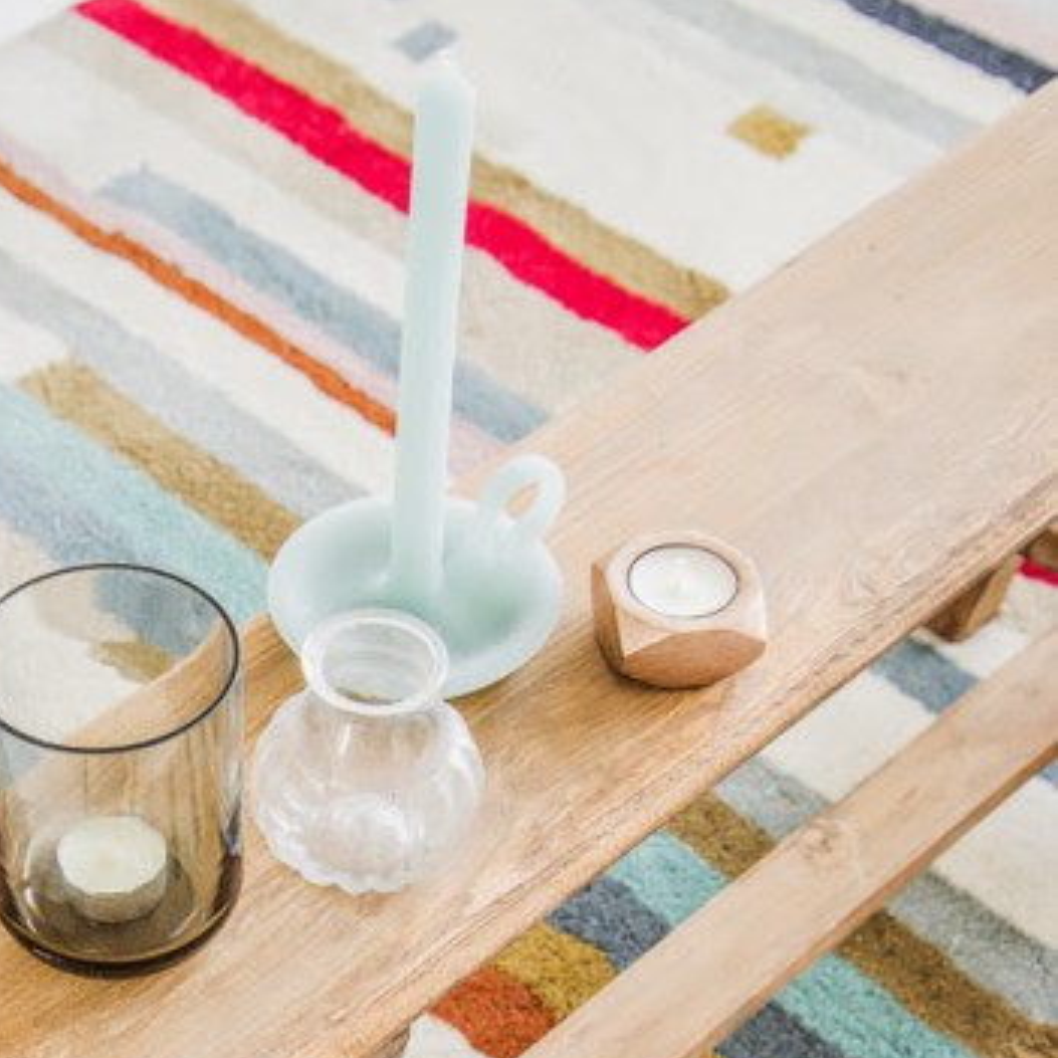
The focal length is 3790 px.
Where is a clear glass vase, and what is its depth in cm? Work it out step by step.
Location: (369, 758)
Edge pixels: (357, 890), (381, 607)
Span in the image = √((381 − 357)² + (890 − 607)²) = 284 px
Physical span ≈ 9.5 cm
Distance = focal length × physical span ÷ span in the image = 3790 × 9.5 ÷ 284 = 126.8 cm
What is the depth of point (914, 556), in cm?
137.0
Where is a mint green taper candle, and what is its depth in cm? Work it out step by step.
Location: (429, 330)
Edge pixels: (411, 607), (447, 52)
Span in the image = √((447 − 411)² + (607 − 52)²) = 556 px
Physical span ≈ 18.2 cm
Distance = focal length × physical span ÷ span in the image = 3790 × 18.2 ÷ 556 = 124.1 cm
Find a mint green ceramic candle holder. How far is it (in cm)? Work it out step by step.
Location: (465, 589)
Edge pixels: (269, 583), (559, 568)
Span in the image = √((559 − 269)² + (583 − 568)²) = 290 px
Physical span ≈ 10.2 cm
Distance = focal length × physical span ÷ span in the image = 3790 × 10.2 ÷ 290 = 133.3 cm
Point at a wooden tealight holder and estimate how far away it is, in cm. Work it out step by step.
Location: (679, 607)
Edge pixels: (592, 598), (767, 619)
Span in the image = √((767 − 592)² + (619 − 598)²) = 176 px
Physical span ≈ 6.1 cm
Distance = focal length × physical span ÷ span in the image = 3790 × 6.1 ÷ 176 = 131.4 cm
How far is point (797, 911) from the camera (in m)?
1.582
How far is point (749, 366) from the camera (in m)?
1.437
